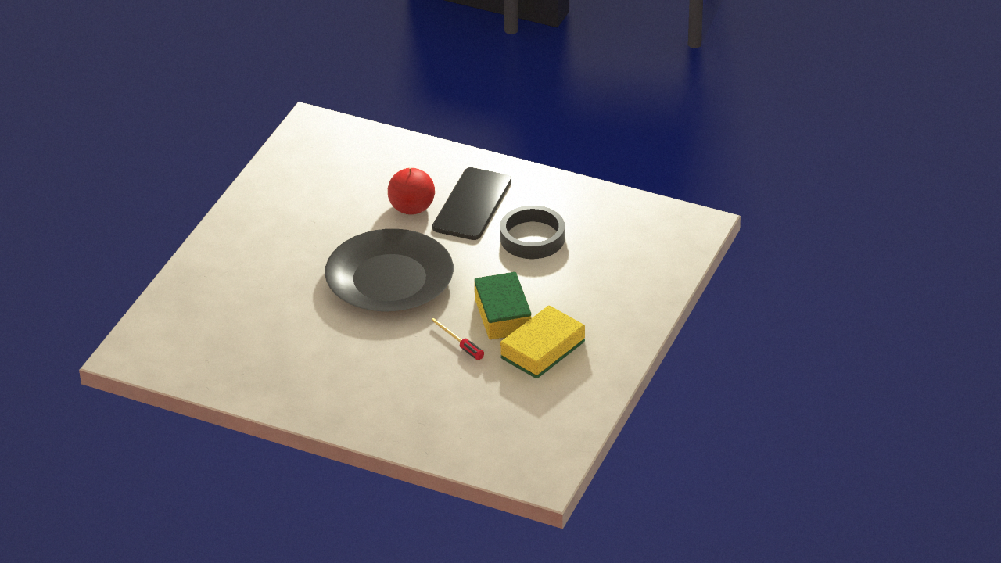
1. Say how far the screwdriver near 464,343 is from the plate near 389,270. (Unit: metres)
0.20
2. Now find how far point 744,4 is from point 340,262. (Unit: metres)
2.13
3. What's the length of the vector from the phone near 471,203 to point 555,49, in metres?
1.74
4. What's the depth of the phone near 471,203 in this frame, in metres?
4.20
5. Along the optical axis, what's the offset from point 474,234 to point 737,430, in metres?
0.88
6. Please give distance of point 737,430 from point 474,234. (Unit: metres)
1.04
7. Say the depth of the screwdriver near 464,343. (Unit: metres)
3.96
